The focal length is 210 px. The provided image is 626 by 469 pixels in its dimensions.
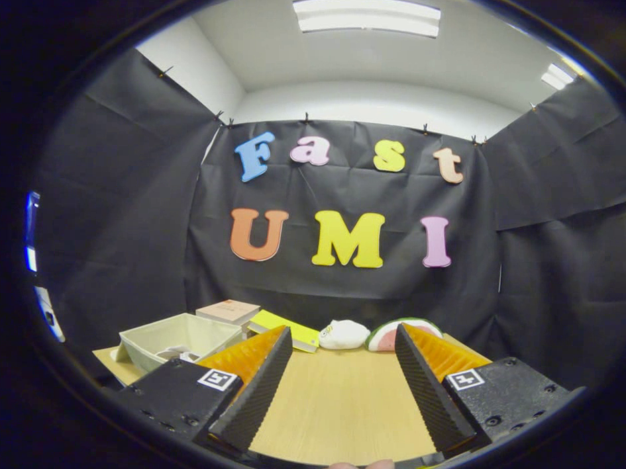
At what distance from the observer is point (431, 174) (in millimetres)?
1029

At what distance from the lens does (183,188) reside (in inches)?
42.21

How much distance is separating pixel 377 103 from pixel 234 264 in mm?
1616

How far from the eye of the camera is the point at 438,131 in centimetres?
112.3

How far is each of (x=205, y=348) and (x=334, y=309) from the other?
650 millimetres

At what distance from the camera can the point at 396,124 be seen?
1194mm

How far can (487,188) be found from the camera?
907mm

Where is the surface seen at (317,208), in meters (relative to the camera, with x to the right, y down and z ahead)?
(0.022, -0.156, 1.090)

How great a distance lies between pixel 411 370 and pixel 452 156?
138.0 centimetres

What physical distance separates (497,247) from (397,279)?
63.2 cm

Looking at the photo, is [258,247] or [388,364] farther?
[258,247]

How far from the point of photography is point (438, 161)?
3.391 feet

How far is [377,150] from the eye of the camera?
111.4 cm

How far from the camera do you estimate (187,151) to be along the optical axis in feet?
3.413

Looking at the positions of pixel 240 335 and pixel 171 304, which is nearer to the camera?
pixel 240 335

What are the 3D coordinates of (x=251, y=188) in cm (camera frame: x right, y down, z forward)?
(-35.8, -29.7, 116.1)

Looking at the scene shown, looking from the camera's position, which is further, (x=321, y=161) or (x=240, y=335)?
(x=321, y=161)

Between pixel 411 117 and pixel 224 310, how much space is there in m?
1.750

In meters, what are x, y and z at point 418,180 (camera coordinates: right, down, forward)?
(0.568, -0.347, 1.039)

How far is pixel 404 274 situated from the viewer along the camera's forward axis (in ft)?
3.116

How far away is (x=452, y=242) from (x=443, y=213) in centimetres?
18.3
